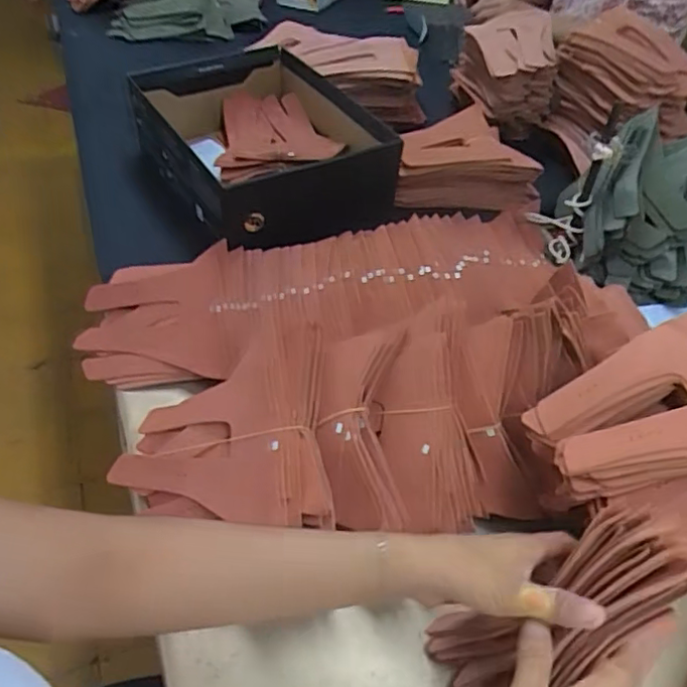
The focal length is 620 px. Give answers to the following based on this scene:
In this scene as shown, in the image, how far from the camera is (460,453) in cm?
51.4

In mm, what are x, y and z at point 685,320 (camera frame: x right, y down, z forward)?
(295, -20, 531)

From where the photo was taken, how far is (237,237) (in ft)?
2.51

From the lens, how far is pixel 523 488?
537mm

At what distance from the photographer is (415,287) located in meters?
0.72

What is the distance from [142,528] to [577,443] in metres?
0.32

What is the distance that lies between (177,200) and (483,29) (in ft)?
1.85

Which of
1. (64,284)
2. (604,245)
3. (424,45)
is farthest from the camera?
(64,284)

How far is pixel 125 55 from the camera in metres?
1.18

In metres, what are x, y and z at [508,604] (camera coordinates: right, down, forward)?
(0.106, 0.169, 0.398)

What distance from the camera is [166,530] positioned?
410 mm

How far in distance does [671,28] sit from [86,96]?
109.8 centimetres

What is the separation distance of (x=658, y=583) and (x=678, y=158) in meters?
0.61

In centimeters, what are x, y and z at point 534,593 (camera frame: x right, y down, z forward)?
(12.2, 15.9, 39.3)

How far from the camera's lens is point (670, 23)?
1.18 metres

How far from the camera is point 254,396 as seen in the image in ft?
1.77

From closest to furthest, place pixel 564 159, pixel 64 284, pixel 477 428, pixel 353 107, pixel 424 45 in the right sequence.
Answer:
1. pixel 477 428
2. pixel 353 107
3. pixel 564 159
4. pixel 424 45
5. pixel 64 284

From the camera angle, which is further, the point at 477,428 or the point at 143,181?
the point at 143,181

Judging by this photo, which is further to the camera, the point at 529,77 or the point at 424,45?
the point at 424,45

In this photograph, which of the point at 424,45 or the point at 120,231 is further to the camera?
the point at 424,45

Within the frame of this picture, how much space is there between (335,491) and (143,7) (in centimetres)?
118.0

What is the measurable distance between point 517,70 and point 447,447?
24.53 inches

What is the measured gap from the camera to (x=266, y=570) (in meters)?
0.41
